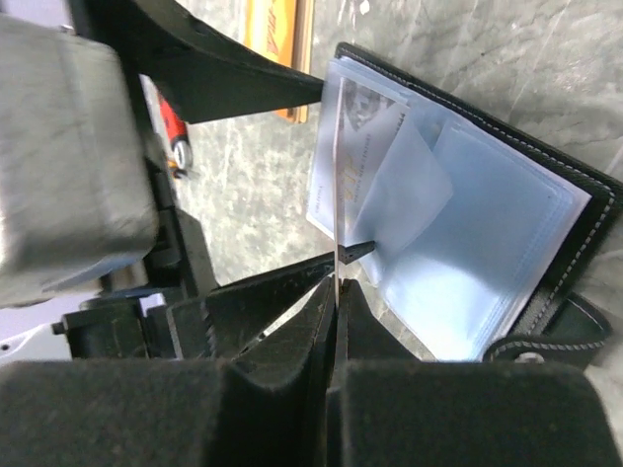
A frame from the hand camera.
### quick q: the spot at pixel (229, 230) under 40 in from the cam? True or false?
True.

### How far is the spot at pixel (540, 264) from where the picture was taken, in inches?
Approximately 5.6 in.

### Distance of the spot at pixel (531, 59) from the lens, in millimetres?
Approximately 138 mm.

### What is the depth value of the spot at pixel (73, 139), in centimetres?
Approximately 7.7 cm.

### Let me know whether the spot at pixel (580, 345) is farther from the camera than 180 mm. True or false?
False.

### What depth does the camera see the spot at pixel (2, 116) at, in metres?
Approximately 0.068 m.

